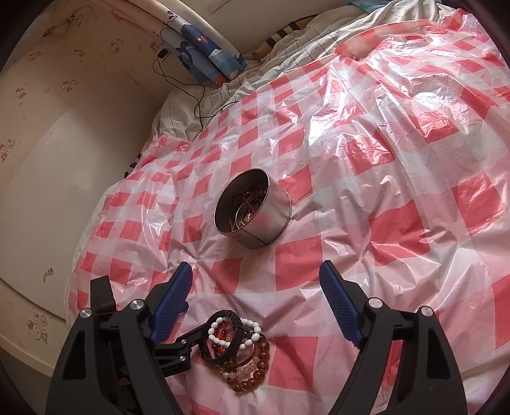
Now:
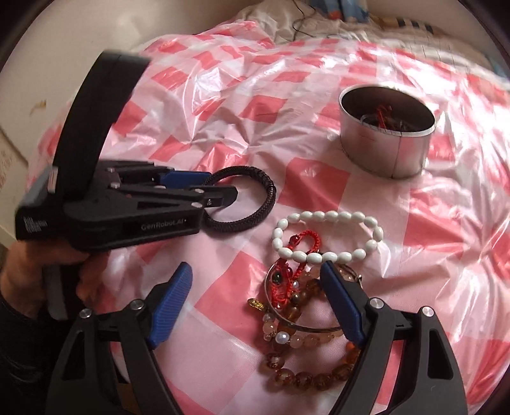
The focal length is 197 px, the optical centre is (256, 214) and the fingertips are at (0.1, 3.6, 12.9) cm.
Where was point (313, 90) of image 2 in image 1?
[214, 195]
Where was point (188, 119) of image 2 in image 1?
[157, 255]
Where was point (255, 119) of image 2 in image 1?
[191, 240]
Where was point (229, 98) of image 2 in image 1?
[173, 229]
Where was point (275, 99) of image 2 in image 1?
[196, 218]
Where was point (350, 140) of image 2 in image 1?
[235, 236]
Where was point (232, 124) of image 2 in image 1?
[182, 249]
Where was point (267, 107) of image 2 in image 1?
[193, 228]
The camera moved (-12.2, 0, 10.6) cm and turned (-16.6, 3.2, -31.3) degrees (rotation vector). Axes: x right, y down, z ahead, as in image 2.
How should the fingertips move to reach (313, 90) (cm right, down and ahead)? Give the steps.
In image 1: (214, 195)
Lens distortion: too large to triangulate
Estimated depth ~ 23.1 cm
Right of the camera ~ 8.2 cm
Down from the camera ~ -17.7 cm
Offset = (right, down, depth) - fingertips = (8.2, -17.7, 23.1) - (0.1, 3.6, 12.9) = (8.1, -21.3, 10.2) cm
Between the fingers? no
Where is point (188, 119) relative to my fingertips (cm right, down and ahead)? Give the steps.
In image 1: (157, 255)
Lens distortion: too large to triangulate
Estimated depth ~ 27.8 cm
Right of the camera ~ -11.0 cm
Down from the camera ~ -15.4 cm
Offset = (right, down, depth) - fingertips = (-11.0, -15.4, 27.8) - (0.1, 3.6, 12.9) = (-11.1, -19.0, 14.9) cm
Between the fingers? no
